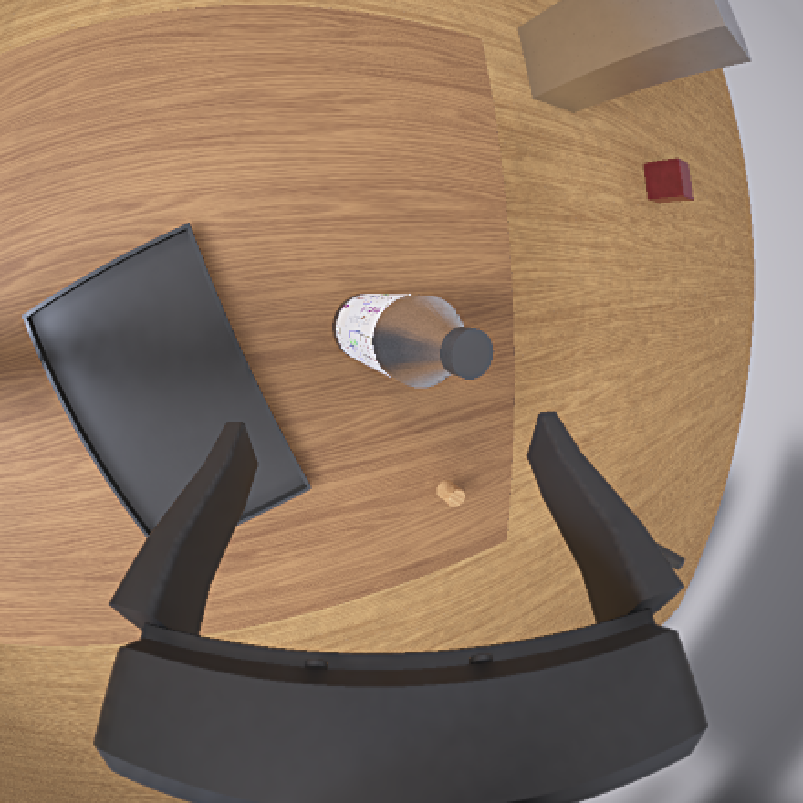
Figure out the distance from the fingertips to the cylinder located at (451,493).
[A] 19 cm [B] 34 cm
[B] 34 cm
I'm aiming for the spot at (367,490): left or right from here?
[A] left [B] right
[A] left
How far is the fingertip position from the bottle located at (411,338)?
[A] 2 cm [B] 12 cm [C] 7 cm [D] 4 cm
[B] 12 cm
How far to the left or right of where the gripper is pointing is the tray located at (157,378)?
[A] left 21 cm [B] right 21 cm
[A] left 21 cm
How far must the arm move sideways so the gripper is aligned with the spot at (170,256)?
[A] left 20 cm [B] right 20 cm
[A] left 20 cm
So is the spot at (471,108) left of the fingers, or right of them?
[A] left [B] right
[B] right
